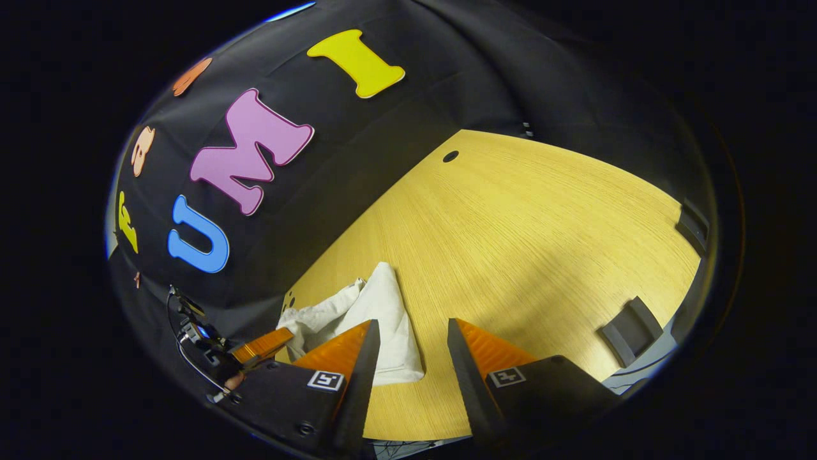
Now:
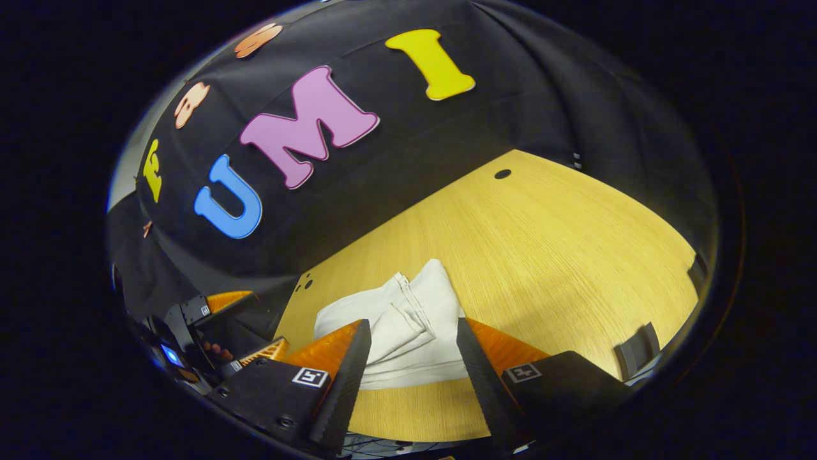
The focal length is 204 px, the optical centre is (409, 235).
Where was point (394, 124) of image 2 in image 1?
[330, 131]
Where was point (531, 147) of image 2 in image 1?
[477, 124]
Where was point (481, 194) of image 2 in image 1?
[431, 181]
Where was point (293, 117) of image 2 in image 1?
[233, 145]
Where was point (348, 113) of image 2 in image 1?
[282, 130]
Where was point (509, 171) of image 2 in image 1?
[457, 152]
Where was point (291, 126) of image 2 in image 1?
[232, 154]
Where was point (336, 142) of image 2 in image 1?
[277, 161]
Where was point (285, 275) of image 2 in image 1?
[270, 298]
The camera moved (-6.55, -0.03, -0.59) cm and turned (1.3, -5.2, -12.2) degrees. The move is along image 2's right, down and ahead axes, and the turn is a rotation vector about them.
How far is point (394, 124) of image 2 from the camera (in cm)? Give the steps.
In image 1: (330, 131)
Lens distortion: too large to triangulate
Estimated depth ≈ 51.4 cm
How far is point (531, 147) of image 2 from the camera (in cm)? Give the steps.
In image 1: (477, 124)
Lens distortion: too large to triangulate
Estimated depth ≈ 60.2 cm
